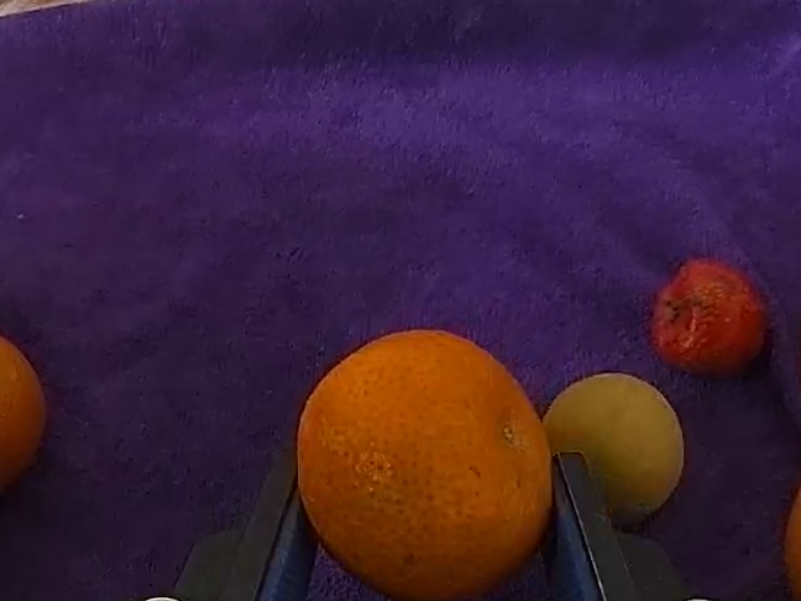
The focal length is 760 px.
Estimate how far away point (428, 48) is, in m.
0.226
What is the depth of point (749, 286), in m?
0.146
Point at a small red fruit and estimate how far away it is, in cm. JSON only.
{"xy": [710, 314], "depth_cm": 14.4}
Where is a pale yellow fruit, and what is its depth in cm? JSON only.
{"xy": [621, 444], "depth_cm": 12.2}
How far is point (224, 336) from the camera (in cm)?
17.0
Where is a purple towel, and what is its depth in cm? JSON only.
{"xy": [417, 132], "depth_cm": 21.2}
